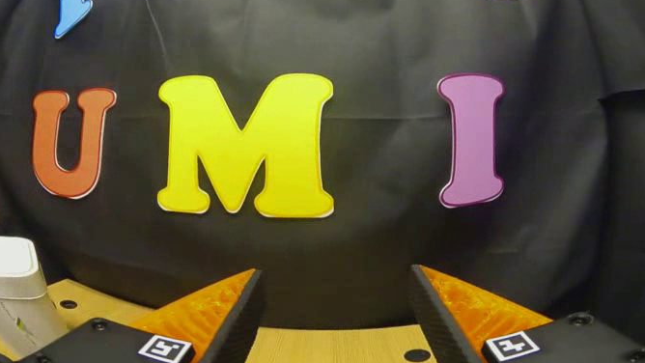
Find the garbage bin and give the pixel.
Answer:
(4, 293)

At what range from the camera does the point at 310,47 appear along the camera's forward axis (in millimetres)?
552

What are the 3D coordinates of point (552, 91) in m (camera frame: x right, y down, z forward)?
(0.533, -0.212, 0.536)

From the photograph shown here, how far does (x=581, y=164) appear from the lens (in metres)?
0.537

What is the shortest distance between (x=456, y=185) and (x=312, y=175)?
279mm

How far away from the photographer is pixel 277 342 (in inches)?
24.04

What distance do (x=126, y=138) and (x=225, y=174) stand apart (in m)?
0.250

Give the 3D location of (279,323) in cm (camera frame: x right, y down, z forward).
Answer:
(-10.3, 38.7, 65.6)

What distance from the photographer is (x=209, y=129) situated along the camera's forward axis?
1.853 feet

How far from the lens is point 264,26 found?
0.550m

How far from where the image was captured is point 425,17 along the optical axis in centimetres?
54.8

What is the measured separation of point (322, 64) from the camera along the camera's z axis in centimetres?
55.3

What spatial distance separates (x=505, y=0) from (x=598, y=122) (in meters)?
0.426

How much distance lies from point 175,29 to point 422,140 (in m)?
0.594

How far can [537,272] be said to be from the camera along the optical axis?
58.4cm
